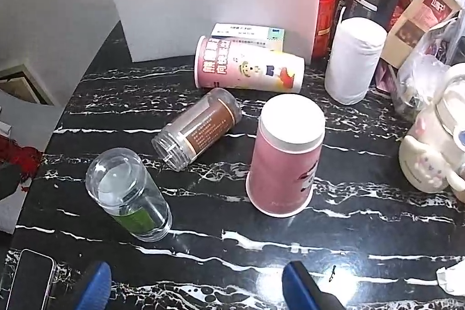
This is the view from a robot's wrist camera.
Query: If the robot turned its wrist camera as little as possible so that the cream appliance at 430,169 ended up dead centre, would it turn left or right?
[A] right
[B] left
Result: A
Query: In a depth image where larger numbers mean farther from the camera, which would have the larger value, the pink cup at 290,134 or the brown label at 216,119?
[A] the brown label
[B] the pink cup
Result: A
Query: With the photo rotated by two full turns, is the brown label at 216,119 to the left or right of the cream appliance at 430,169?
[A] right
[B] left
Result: B
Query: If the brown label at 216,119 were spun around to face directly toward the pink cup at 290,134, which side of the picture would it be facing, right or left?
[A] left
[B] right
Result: B
